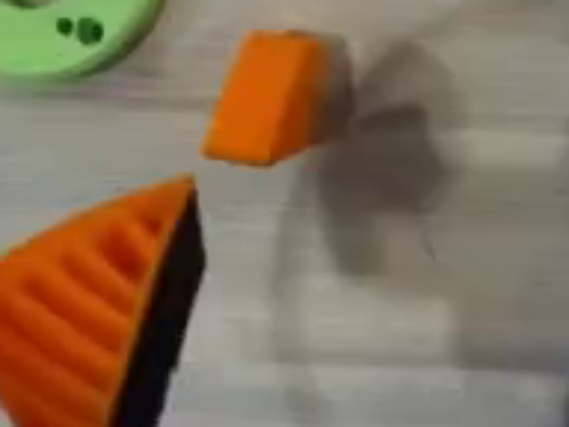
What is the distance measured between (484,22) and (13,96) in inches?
6.90

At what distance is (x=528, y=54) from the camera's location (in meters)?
0.383

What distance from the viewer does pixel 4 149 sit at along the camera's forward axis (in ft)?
1.366

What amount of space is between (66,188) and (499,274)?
16.3cm

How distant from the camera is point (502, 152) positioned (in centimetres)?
38.9

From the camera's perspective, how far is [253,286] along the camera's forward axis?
1.341 feet

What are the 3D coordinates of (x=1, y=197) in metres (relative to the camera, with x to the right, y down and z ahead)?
(-0.103, -0.007, 0.419)

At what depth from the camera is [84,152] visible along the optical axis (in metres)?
0.412

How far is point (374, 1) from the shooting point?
389 mm

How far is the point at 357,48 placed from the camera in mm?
392

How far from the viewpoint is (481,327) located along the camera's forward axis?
39.8 centimetres

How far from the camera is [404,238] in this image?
1.306 feet

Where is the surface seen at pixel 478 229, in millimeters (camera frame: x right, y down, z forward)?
(71, 6, 393)

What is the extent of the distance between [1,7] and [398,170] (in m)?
0.151

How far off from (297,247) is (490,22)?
0.109 meters

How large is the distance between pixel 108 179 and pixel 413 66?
120 millimetres

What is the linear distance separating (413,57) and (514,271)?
0.284ft

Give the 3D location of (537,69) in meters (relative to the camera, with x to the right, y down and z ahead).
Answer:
(0.092, -0.052, 0.383)
